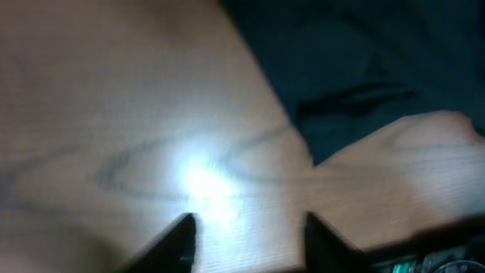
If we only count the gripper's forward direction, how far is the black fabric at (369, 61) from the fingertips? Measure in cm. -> 18.6 cm.
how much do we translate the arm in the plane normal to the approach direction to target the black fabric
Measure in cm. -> Right 12.7 cm / up 3.1 cm.
